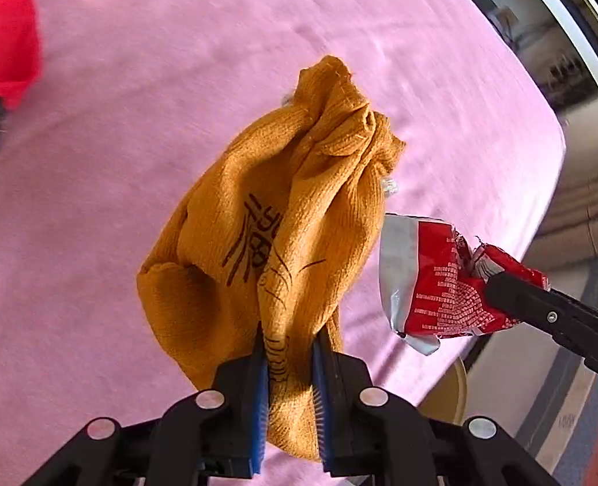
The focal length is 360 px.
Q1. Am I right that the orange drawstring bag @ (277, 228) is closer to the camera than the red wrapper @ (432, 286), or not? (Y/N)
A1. Y

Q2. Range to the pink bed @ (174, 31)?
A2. 10.4 inches

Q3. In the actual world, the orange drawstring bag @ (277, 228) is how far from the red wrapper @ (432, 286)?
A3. 4.0 inches

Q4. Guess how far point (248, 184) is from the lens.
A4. 3.9 inches

